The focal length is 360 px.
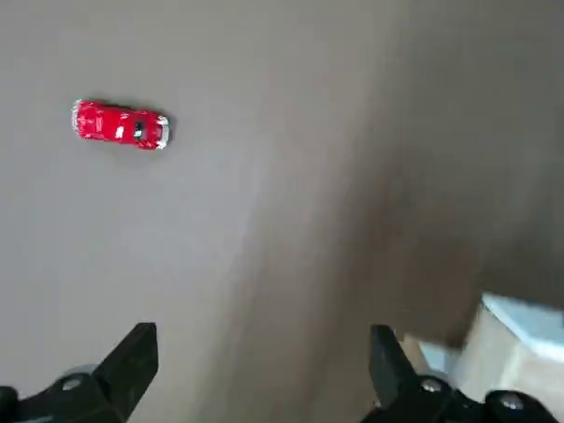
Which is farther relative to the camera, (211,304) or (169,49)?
(211,304)

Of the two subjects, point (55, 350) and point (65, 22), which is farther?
point (55, 350)

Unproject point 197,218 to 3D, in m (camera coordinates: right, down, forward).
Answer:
(-0.107, 0.009, 0.463)

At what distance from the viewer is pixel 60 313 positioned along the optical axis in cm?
51.4

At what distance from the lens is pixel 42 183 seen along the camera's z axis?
467mm

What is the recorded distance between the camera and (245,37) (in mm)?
406

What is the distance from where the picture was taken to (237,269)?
47.7 cm

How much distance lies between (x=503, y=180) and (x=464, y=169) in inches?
1.91

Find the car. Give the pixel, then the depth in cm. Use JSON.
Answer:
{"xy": [122, 124], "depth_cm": 40.2}

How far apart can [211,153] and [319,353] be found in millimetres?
305

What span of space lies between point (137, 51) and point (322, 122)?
0.749ft

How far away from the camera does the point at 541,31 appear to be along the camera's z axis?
1.255 feet

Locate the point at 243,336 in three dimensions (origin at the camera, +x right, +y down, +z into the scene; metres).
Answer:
(-0.053, 0.173, 0.501)

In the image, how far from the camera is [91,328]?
51.6cm

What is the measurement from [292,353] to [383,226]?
0.217m

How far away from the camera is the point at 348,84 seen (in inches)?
16.14

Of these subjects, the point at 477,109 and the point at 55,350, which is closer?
the point at 477,109

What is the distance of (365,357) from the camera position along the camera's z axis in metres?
0.496
